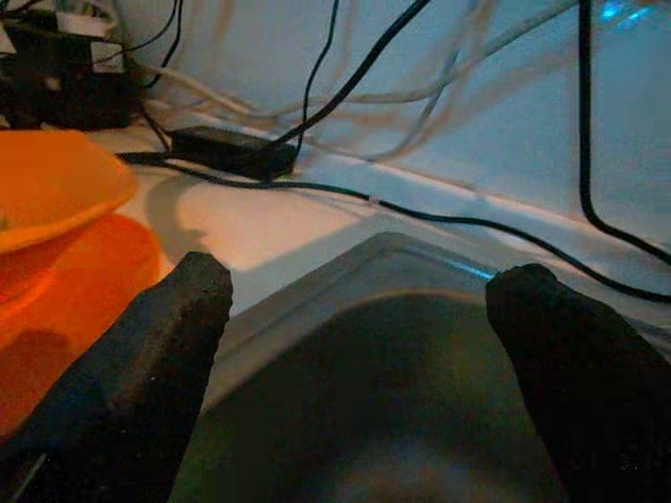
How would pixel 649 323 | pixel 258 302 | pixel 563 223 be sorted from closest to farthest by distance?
pixel 258 302, pixel 649 323, pixel 563 223

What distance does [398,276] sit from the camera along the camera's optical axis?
0.30 meters

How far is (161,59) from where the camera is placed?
0.53 m

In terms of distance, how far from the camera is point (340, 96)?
1.092 ft

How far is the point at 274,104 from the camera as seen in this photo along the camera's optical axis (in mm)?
453

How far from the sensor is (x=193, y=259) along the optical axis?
0.09 metres

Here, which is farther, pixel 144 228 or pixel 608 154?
pixel 608 154

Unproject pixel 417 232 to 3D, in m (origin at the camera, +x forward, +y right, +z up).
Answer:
(0.369, 0.071, 0.012)

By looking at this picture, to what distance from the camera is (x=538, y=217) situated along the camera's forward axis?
0.35m

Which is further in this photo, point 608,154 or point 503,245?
point 503,245

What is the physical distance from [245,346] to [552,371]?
0.16 m

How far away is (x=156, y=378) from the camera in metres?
0.06

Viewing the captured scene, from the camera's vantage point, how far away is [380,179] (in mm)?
415

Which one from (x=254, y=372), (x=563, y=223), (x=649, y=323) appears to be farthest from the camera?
(x=563, y=223)

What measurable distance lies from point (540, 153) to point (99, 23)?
1.708ft

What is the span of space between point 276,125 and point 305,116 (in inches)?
1.99

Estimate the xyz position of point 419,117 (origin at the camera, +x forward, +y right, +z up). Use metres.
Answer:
(0.374, 0.074, 0.113)

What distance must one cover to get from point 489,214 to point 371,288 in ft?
0.49

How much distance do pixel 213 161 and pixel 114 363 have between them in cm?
41.0

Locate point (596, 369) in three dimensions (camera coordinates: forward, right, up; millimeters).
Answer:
(70, 43, -21)

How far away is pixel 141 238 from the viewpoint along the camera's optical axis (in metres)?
0.26

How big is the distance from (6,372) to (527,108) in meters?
0.36

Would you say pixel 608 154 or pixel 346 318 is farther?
pixel 608 154
